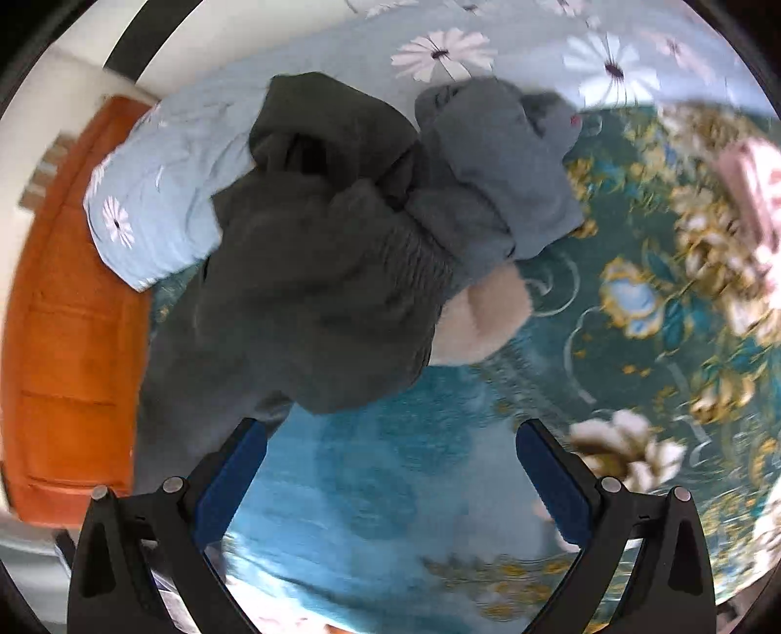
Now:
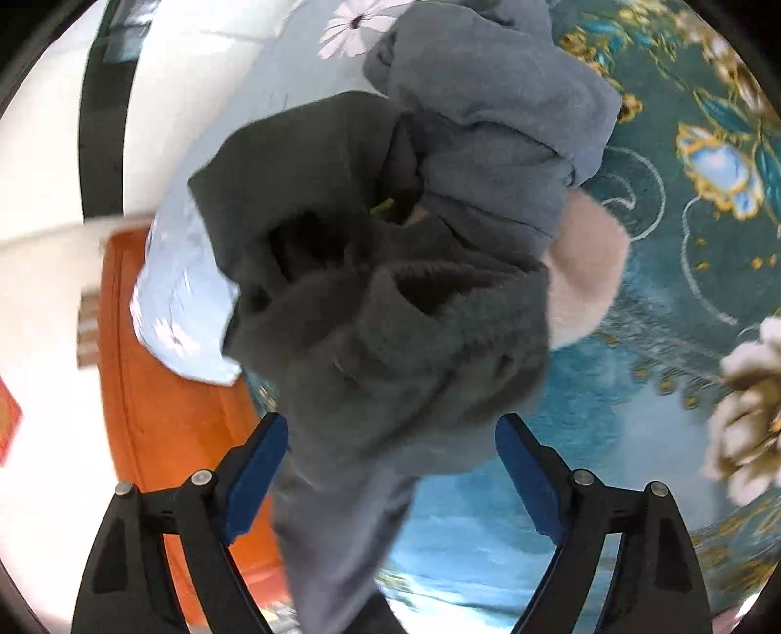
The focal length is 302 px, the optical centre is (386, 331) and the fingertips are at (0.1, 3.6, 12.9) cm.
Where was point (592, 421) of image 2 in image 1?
[450, 434]
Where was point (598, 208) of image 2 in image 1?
[520, 281]
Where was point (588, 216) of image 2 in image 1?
[509, 283]
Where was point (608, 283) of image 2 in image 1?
[502, 334]
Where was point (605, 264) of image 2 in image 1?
[506, 320]
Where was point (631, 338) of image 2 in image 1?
[503, 380]
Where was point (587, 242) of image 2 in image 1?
[499, 299]
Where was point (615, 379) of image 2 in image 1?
[480, 407]
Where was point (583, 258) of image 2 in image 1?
[491, 308]
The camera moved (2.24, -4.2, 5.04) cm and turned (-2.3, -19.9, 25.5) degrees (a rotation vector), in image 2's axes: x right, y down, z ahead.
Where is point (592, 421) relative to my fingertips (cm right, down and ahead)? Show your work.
Match in image 1: (450, 434)
Lens distortion: too large to triangulate
Depth by eye ≈ 20.9 cm
Right of the camera ≈ 17.9 cm
Down from the camera ≈ 7.8 cm
Offset = (right, down, depth) − fingertips = (17.9, 7.8, 20.9) − (0.1, 3.6, 12.9) = (17.8, 4.2, 8.0) cm
Between the fingers? no
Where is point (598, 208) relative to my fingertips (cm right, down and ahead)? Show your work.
Match in image 1: (520, 281)
Lens distortion: too large to triangulate
Depth by eye ≈ 18.3 cm
Right of the camera ≈ 17.0 cm
Down from the camera ≈ -9.9 cm
Offset = (right, down, depth) − fingertips = (17.0, -9.9, 18.3) − (0.1, 3.6, 12.9) = (16.9, -13.5, 5.4) cm
Between the fingers? no
